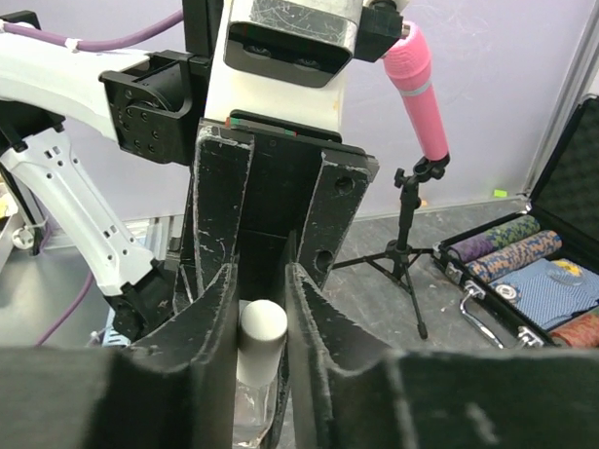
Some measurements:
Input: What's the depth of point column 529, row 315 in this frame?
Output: about 60.2 centimetres
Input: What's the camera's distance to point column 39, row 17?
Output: about 57.3 centimetres
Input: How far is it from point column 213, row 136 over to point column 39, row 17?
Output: about 60.2 centimetres
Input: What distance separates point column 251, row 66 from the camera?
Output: about 16.0 centimetres
